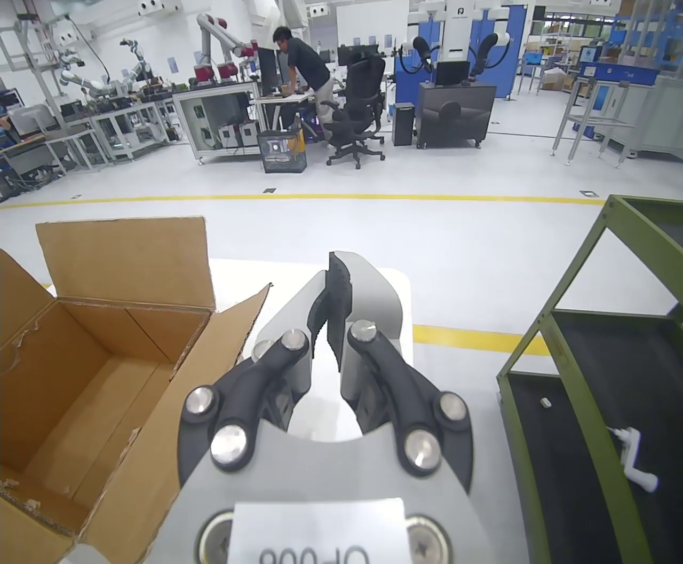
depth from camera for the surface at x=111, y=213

252.6 cm.

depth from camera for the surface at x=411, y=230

177.3 cm.

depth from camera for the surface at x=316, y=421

37.0 cm.

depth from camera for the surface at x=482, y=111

270.4 cm.

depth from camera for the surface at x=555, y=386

80.8 cm.

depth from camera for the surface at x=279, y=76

283.9 cm.

